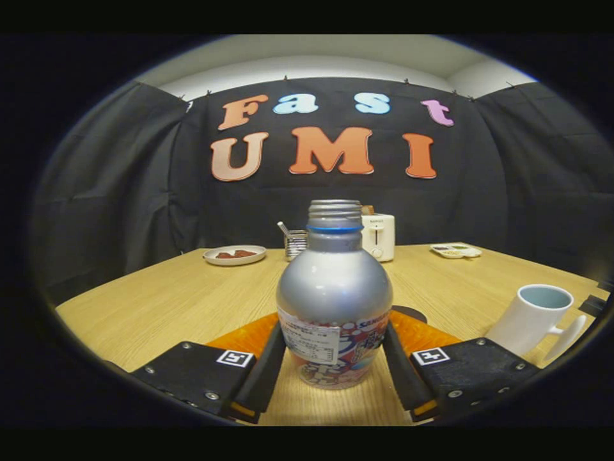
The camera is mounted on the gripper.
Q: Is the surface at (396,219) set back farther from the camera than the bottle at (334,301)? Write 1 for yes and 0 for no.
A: 1
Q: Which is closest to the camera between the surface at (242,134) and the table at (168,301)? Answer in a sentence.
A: Of the two, the surface at (242,134) and the table at (168,301), the one nearest the camera is the table at (168,301).
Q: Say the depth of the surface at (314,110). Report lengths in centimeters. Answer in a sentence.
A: By my estimate, the surface at (314,110) is 71 cm from the camera.
